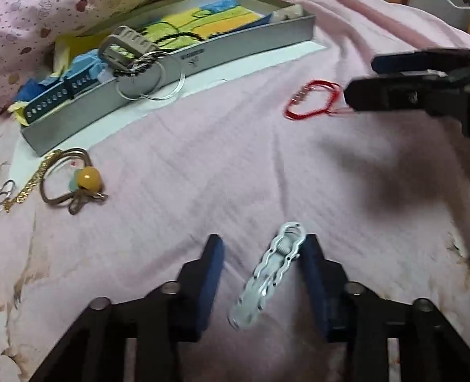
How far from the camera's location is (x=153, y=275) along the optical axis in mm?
112

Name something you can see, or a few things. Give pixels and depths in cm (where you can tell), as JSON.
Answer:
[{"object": "white chain", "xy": [273, 273]}, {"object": "tray", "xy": [195, 60], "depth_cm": 20.6}]

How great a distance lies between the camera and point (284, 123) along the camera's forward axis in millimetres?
165

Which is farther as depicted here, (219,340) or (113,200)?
(113,200)

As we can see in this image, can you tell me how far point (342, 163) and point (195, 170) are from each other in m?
0.09

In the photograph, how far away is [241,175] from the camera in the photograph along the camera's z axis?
5.61 inches

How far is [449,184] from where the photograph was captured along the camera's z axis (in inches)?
4.72

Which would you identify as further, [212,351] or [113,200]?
[113,200]

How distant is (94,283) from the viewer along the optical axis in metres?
0.11

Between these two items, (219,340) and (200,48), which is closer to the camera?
(219,340)

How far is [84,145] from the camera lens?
17.7 cm

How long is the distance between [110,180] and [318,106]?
0.16m

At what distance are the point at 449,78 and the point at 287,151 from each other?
10.5cm

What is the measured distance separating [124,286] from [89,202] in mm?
66

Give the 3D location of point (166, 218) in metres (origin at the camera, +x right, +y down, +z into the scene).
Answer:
(-0.038, 0.015, 0.130)

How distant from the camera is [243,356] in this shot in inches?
3.43

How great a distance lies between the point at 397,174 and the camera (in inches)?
5.19

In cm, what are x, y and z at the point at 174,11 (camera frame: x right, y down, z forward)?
(-11.5, -31.1, 33.6)
